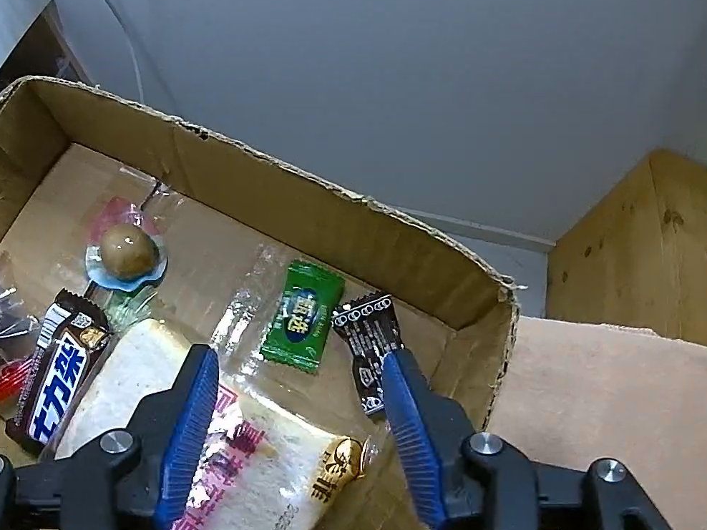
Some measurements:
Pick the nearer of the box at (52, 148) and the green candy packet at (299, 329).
The green candy packet

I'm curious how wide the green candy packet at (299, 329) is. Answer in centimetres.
2.3 cm

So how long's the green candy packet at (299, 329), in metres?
0.045 m

